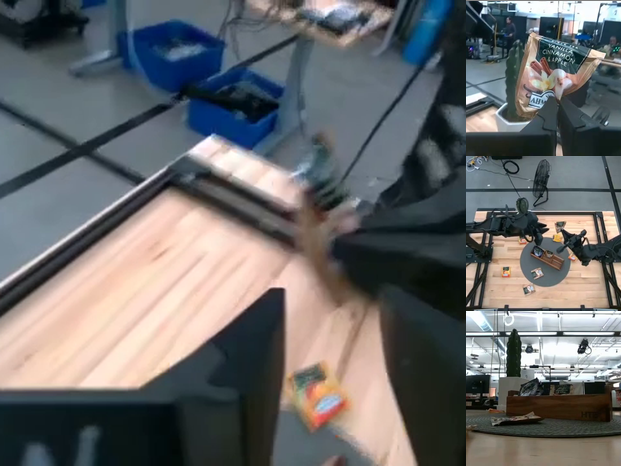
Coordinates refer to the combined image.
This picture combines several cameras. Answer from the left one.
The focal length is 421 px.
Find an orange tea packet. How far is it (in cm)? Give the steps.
Position in the image: (315, 396)
Edges: (302, 370), (331, 420)
Size in pixels = sqrt((331 - 302)^2 + (420 - 370)^2) = 58 px
Actual size: about 7.0 cm
Depth = focal length * actual size / size in pixels = 421 * 7.0 / 58 = 50.8 cm
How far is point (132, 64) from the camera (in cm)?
260.8
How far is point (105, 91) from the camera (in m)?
2.46
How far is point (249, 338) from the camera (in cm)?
7.6
